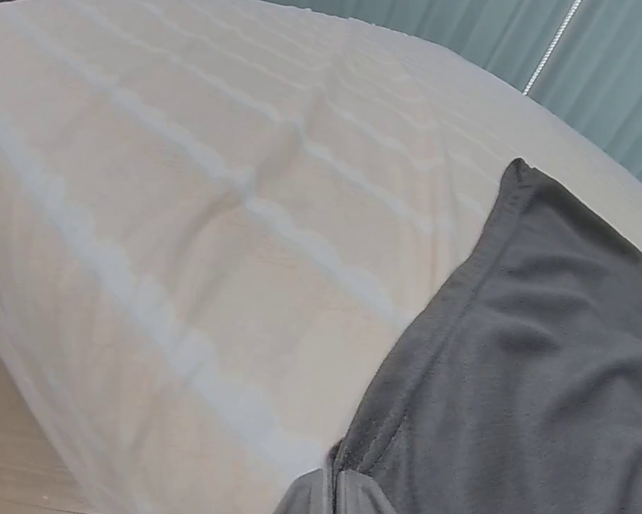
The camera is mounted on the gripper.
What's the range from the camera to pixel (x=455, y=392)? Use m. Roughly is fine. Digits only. 0.13
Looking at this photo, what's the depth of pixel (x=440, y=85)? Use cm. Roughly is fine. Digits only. 57
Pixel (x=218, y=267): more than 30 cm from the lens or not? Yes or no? No
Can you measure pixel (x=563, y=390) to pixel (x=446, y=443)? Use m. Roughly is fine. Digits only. 0.08
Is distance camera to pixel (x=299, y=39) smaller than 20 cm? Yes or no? No
